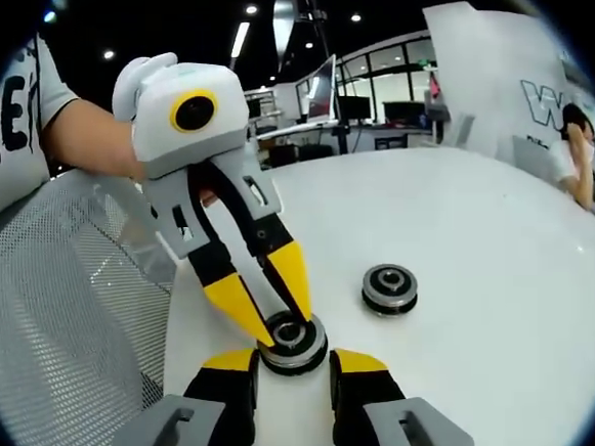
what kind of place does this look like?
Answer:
it looks like an indoor office or lab with desks and monitors in the background.
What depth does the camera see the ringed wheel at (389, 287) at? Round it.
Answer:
approx. 13cm
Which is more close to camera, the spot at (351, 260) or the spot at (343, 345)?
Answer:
the spot at (343, 345)
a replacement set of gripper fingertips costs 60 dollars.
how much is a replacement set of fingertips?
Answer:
a replacement set costs 60 dollars.
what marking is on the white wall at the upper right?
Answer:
there's a big outlined letter that looks like a w.
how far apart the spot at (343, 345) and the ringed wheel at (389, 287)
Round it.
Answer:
approx. 5cm
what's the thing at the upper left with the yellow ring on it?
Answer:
it's a white hand-held gripper with black and yellow fingers.
